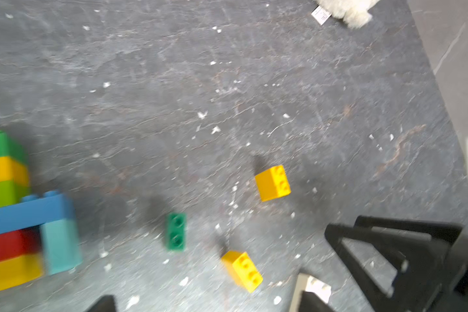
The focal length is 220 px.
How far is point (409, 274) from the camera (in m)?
0.143
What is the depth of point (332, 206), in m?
0.300
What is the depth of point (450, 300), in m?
0.132
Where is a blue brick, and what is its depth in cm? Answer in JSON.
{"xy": [60, 236], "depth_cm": 17.6}
